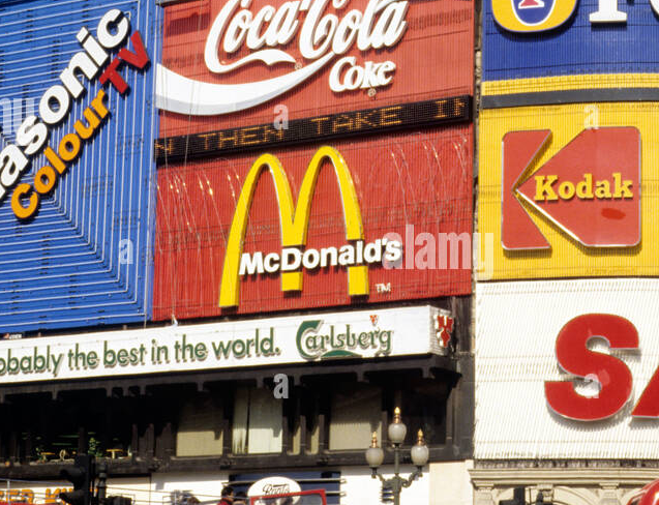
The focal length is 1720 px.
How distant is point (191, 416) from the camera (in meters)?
59.0

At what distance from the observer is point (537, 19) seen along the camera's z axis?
53.8 meters

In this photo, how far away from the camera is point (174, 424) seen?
59182 mm

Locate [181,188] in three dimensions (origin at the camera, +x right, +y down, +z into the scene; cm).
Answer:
(-505, -217, 5930)

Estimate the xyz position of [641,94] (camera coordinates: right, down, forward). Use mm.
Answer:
(9628, -4873, 52597)

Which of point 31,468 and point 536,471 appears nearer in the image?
point 536,471

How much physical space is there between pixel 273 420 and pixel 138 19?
1512 cm

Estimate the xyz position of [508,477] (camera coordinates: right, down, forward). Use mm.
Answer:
(5414, 6817, 51619)

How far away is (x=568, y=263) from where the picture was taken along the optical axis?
2061 inches

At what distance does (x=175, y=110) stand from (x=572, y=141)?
14.7 m

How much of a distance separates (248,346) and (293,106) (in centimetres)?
817

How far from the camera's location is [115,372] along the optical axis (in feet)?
192

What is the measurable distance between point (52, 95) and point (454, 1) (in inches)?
628

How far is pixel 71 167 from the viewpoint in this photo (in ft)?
203

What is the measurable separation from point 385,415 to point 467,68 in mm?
11311

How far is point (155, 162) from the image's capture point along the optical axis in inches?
2359

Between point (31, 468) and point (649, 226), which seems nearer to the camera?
point (649, 226)

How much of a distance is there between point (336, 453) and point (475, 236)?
839cm

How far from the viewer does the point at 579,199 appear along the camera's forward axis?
5263 centimetres

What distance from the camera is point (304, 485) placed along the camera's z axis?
181 feet
